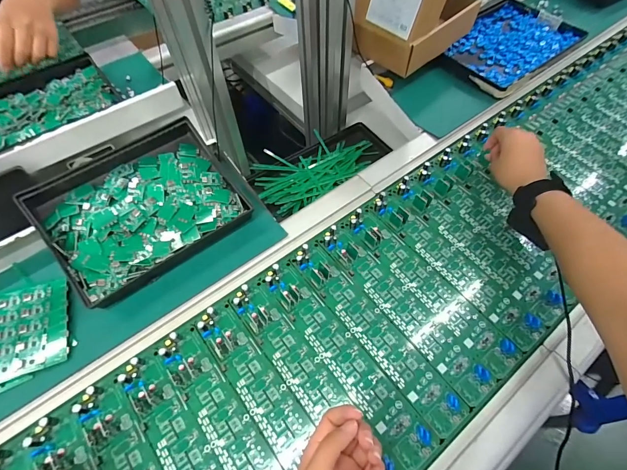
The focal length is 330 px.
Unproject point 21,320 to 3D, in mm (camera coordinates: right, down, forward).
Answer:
(-341, 100, 400)

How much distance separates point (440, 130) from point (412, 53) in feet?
0.441

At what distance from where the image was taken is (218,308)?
42.1 cm

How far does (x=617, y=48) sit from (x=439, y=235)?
66.2cm

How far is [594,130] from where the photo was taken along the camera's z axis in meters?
0.581

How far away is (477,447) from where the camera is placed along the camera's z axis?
31.9cm

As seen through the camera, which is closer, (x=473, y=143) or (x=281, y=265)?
(x=281, y=265)

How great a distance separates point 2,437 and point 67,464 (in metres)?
0.075

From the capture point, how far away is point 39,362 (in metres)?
0.376

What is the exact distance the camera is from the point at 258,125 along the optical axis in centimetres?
119.6

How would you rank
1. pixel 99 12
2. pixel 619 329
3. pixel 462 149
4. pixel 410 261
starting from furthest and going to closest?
pixel 99 12 > pixel 462 149 > pixel 410 261 > pixel 619 329

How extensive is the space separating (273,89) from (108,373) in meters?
0.739

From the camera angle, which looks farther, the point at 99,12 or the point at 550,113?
the point at 99,12

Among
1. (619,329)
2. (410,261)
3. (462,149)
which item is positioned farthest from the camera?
(462,149)

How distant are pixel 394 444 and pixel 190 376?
23.6 centimetres

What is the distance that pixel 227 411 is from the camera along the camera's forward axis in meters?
0.358

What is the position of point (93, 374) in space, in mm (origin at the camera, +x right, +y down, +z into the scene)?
(-246, 157, 376)

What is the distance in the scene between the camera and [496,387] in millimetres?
360

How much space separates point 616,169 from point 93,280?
2.561ft

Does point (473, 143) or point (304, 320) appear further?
point (473, 143)

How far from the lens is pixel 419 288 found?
0.427m

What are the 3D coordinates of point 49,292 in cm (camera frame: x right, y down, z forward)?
(-32.3, 7.1, 41.9)

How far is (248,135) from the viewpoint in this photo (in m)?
1.227
